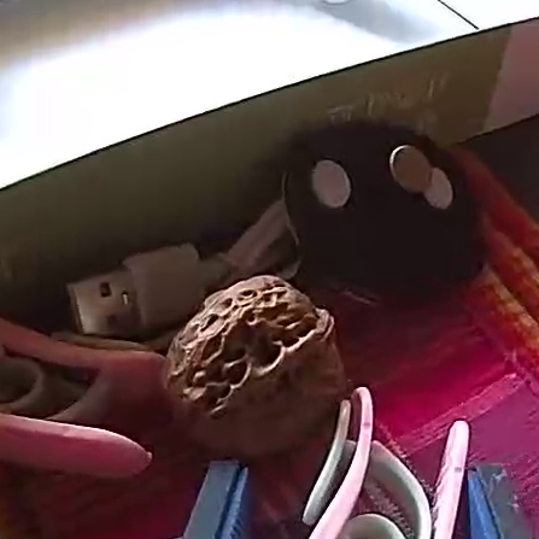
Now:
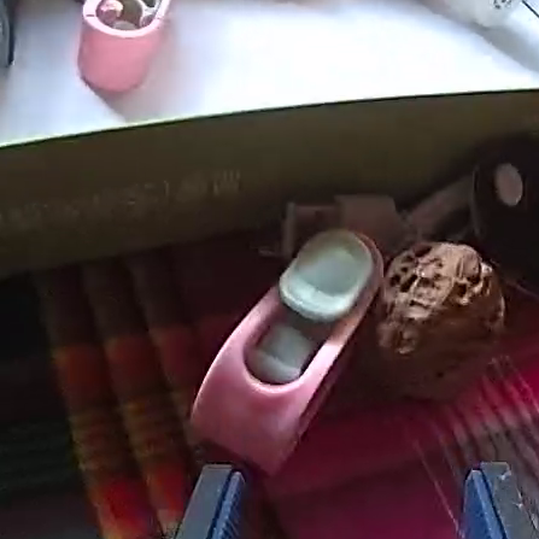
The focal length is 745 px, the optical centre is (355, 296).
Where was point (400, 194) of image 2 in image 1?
[220, 227]
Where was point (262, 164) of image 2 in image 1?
[25, 243]
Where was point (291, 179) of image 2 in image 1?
[68, 248]
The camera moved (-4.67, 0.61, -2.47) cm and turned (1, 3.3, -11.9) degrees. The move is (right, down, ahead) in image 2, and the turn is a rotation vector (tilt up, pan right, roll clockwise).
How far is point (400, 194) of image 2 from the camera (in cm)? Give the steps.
Same point in image 1: (220, 227)
Lens distortion: small
With the camera's turn undone = (220, 227) rotated by (-1, -3.3, 11.9) degrees = (192, 208)
Parallax in x = 192 - 400 = -208 px
Pixels from centre = 192 - 355 = -163 px
Depth = (focal length * move right - pixels from centre * move ahead) / parallax = (745 * (-4.67) - (-163) * (-2.47)) / (-208) = (-3479.15 - 402.61) / (-208) = -3881.76 / (-208) = 18.7 cm
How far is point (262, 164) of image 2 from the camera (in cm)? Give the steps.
Same point in image 1: (25, 243)
Lens distortion: too large to triangulate
Depth by eye ≈ 15.1 cm
